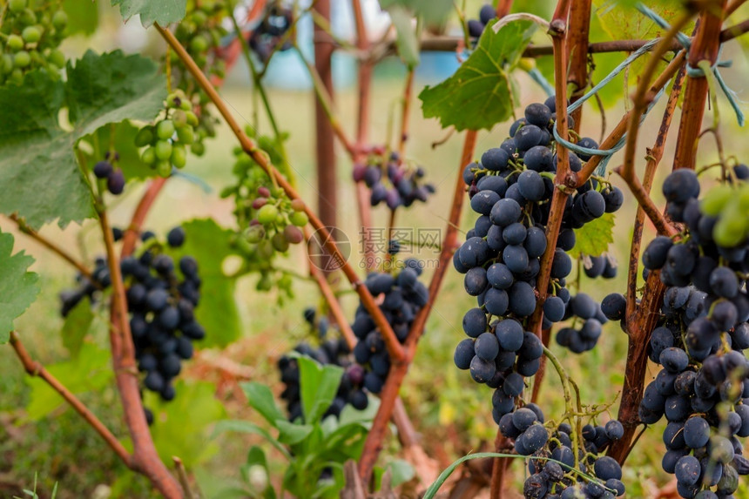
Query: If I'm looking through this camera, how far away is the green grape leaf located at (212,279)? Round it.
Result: 94 centimeters.
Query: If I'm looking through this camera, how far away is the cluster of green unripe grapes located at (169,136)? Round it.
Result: 67 centimeters.
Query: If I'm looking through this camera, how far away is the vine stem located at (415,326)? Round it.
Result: 76 centimeters.
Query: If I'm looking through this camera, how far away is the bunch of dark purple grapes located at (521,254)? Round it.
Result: 55 centimeters.
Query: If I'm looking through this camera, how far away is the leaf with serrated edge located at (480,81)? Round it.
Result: 68 centimeters.
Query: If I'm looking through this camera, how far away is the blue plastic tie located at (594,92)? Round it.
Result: 57 centimeters.
